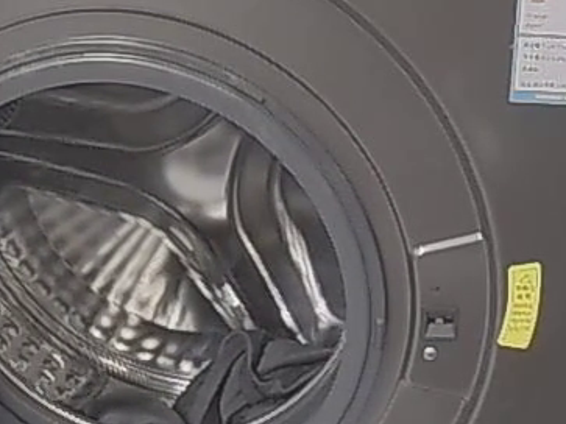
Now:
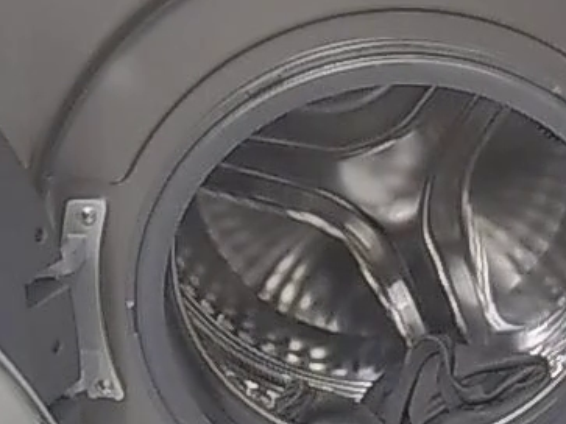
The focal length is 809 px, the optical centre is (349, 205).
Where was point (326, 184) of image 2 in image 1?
[146, 184]
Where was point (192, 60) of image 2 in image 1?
out of view
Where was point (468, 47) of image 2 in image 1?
[148, 43]
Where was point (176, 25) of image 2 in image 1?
out of view
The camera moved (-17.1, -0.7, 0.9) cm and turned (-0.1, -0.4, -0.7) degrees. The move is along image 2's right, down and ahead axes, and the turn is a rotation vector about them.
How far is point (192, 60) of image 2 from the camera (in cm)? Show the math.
Same point in image 1: out of view, so can't triangulate
Depth ≈ 43.6 cm
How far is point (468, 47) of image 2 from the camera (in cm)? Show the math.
Same point in image 1: (148, 43)
Lens distortion: small
Corrected for the turn = (148, 43) rotated by (0.1, 0.4, 0.7) degrees = (156, 39)
Disparity in x = 156 - 468 = -312 px
Pixels from centre = 156 - 349 = -193 px
Depth = (focal length × move right - pixels from centre × move ahead) / disparity = (809 × (-17.1) - (-193) × 0.9) / (-312) = (-13833.9 - (-173.7)) / (-312) = -13660.2 / (-312) = 43.8 cm
